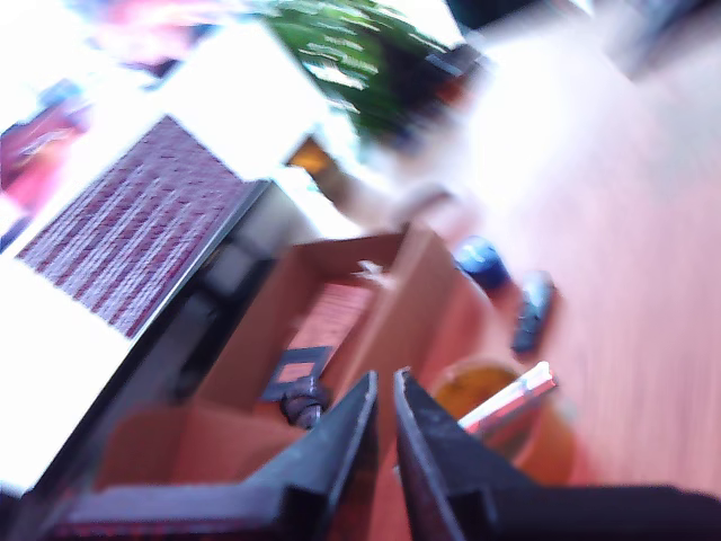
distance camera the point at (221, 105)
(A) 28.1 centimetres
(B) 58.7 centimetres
B
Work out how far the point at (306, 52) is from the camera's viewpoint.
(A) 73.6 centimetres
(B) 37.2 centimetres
A
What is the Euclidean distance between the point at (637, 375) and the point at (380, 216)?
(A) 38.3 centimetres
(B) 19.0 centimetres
A
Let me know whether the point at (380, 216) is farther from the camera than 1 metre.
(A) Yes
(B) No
B
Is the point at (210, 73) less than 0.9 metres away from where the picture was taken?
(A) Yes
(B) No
A
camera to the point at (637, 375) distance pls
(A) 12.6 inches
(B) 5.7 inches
A
